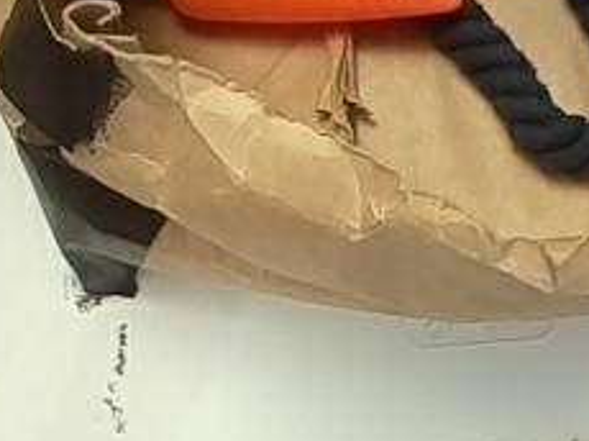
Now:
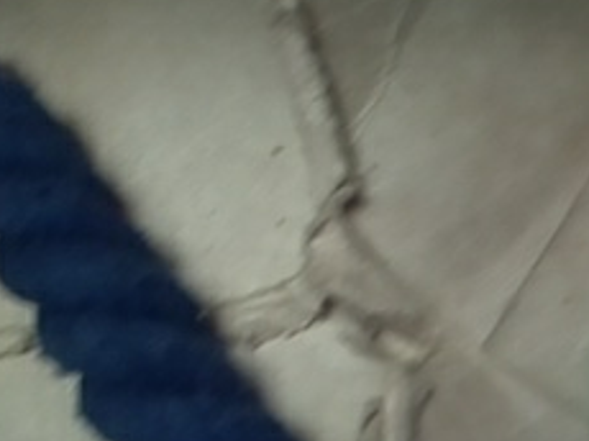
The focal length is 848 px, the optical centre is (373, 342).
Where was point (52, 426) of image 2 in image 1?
[537, 3]
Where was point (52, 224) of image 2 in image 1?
out of view
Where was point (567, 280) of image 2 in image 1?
out of view
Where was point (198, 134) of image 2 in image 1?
out of view
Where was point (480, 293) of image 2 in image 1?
out of view
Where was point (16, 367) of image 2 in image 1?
out of view
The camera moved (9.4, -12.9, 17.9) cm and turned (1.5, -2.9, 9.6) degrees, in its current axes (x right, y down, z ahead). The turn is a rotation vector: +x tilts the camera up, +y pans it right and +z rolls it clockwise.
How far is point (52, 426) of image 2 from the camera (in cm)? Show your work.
Same point in image 1: (537, 3)
Lens distortion: small
Corrected for the turn = (537, 3) rotated by (-1.5, 2.9, -9.6) degrees = (523, -1)
Parallax in x = 523 − 52 = 471 px
Pixels from centre = 523 − 373 = 150 px
Depth = (focal length × move right − pixels from centre × move ahead) / parallax = (848 × 9.4 − 150 × 17.9) / 471 = (7971.2 − 2685) / 471 = 5286.2 / 471 = 11.2 cm
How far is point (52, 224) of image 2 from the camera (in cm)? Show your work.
Same point in image 1: out of view, so can't triangulate
Estimated depth ≈ 10.0 cm
